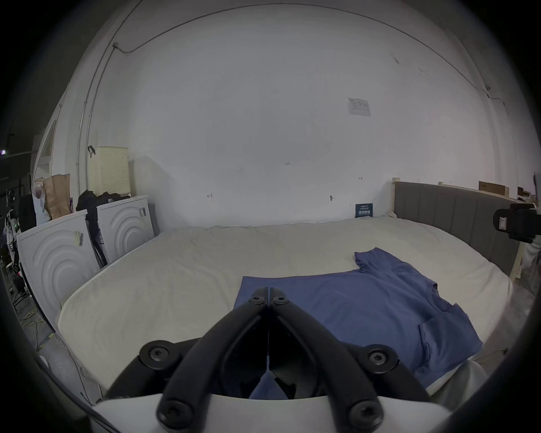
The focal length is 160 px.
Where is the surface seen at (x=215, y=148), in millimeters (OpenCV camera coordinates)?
(-440, -548, 1159)

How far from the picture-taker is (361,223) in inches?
40.98

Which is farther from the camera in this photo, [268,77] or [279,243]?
[268,77]

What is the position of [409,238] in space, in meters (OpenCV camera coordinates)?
(0.750, 0.117, 0.651)

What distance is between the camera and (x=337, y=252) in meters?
0.670

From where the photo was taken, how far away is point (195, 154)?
1.174 meters

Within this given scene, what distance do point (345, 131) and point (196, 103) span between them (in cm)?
127.2

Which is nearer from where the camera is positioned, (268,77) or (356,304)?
(356,304)

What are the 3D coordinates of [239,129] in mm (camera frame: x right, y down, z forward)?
(-244, -688, 1118)

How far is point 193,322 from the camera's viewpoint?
0.332m

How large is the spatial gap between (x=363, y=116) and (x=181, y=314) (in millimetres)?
1678

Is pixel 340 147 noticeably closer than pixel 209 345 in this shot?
No

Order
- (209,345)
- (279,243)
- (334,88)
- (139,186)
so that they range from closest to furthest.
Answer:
(209,345) < (279,243) < (334,88) < (139,186)

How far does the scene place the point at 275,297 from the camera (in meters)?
0.091

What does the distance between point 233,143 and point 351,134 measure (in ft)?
3.127

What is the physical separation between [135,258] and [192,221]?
67.2 centimetres

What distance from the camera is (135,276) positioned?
503mm

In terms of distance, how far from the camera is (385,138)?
106.4 centimetres

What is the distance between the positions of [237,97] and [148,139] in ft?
3.100

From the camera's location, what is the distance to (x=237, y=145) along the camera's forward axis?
45.22 inches

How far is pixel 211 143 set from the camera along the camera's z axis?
1.150 metres

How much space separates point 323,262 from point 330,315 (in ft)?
0.925

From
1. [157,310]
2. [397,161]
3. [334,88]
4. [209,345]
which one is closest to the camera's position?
[209,345]
